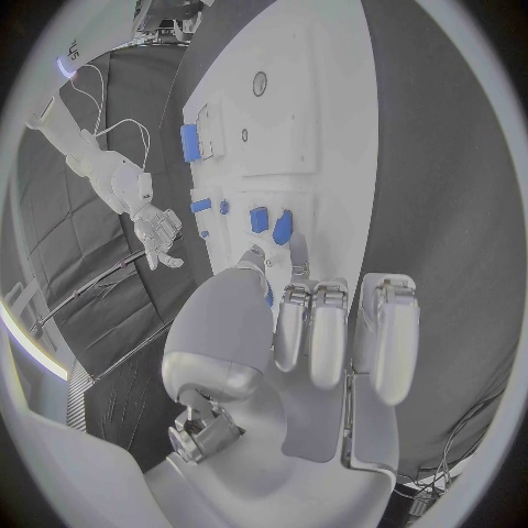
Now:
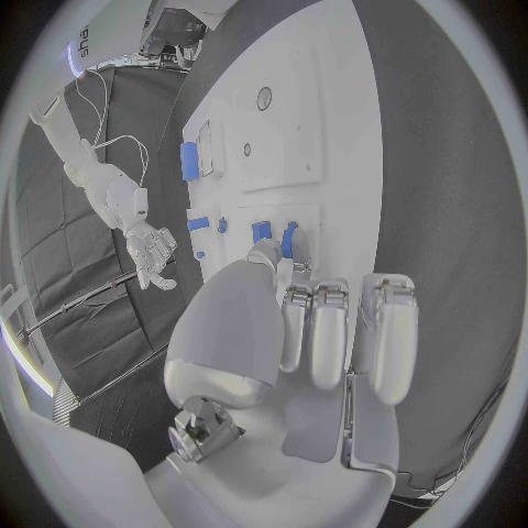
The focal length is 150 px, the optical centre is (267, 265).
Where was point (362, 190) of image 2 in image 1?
[355, 184]
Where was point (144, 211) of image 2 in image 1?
[149, 195]
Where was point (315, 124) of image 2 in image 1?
[309, 114]
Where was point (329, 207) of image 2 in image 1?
[322, 198]
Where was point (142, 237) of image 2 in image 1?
[148, 219]
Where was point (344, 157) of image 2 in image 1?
[338, 149]
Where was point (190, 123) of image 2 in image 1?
[190, 103]
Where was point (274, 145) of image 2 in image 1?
[270, 133]
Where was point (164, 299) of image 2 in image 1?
[173, 273]
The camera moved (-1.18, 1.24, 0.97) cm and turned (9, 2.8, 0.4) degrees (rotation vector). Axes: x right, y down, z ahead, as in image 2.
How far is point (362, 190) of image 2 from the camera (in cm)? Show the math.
Same point in image 1: (355, 184)
Lens distortion: too large to triangulate
Depth ≈ 9.7 cm
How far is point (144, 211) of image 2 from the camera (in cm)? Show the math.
Same point in image 1: (149, 195)
Lens distortion: too large to triangulate
Depth ≈ 27.2 cm
